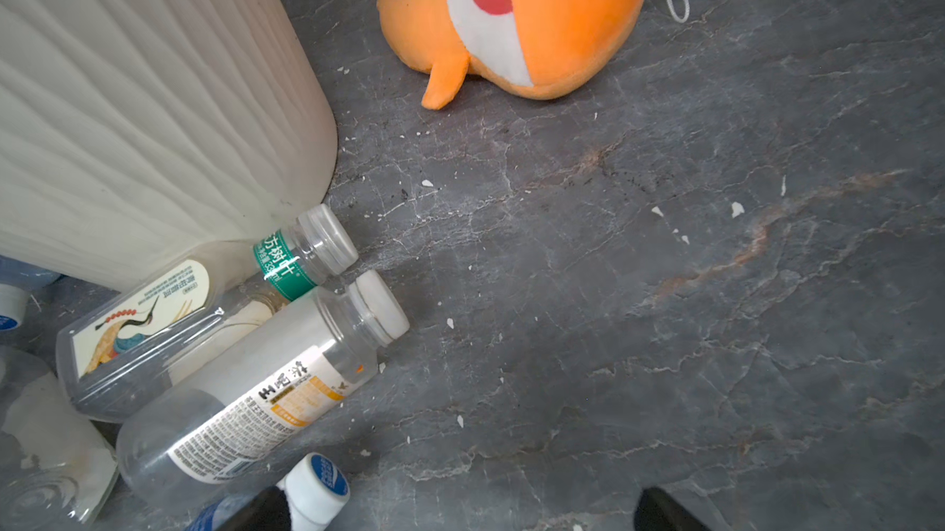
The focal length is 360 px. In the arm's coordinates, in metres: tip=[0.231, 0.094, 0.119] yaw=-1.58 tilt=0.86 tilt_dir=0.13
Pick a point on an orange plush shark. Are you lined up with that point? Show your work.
Orange plush shark: at (535, 34)
Spot straight below the gripper: (492, 475)
Error right in the image ≈ 0.038 m
Error up in the image ≈ 0.222 m
Image right, in the arm's axes = (cos(yaw), sin(yaw)) = (cos(-1.58), sin(-1.58)) = (-0.009, -1.000)
Image up, in the arm's axes = (-sin(yaw), cos(yaw)) = (1.000, -0.009)
Move = error right × image right + error up × image up = 0.038 × (-0.009, -1.000) + 0.222 × (1.000, -0.009) = (0.222, -0.040) m
New position = tip + move = (0.231, 0.094) + (0.222, -0.040) = (0.453, 0.054) m
Length of the move = √(0.222² + (-0.040)²) = 0.226 m
Lined up (within 0.02 m)? 0.226 ≥ 0.02, so no
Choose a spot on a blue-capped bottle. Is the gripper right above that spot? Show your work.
Blue-capped bottle: at (315, 485)
Spot straight below the gripper: (492, 475)
Error right in the image ≈ -0.078 m
Error up in the image ≈ -0.002 m
Image right, in the arm's axes = (cos(yaw), sin(yaw)) = (cos(-1.58), sin(-1.58)) = (-0.009, -1.000)
Image up, in the arm's axes = (-sin(yaw), cos(yaw)) = (1.000, -0.009)
Move = error right × image right + error up × image up = -0.078 × (-0.009, -1.000) + (-0.002) × (1.000, -0.009) = (-0.001, 0.078) m
New position = tip + move = (0.231, 0.094) + (-0.001, 0.078) = (0.230, 0.172) m
Length of the move = √((-0.001)² + 0.078²) = 0.078 m
Lined up (within 0.02 m)? 0.078 ≥ 0.02, so no
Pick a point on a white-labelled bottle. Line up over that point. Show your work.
White-labelled bottle: at (216, 423)
Spot straight below the gripper: (492, 475)
Error right in the image ≈ -0.127 m
Error up in the image ≈ 0.024 m
Image right, in the arm's axes = (cos(yaw), sin(yaw)) = (cos(-1.58), sin(-1.58)) = (-0.009, -1.000)
Image up, in the arm's axes = (-sin(yaw), cos(yaw)) = (1.000, -0.009)
Move = error right × image right + error up × image up = -0.127 × (-0.009, -1.000) + 0.024 × (1.000, -0.009) = (0.025, 0.127) m
New position = tip + move = (0.231, 0.094) + (0.025, 0.127) = (0.256, 0.221) m
Length of the move = √(0.025² + 0.127²) = 0.129 m
Already lined up (within 0.02 m)? 0.129 ≥ 0.02, so no
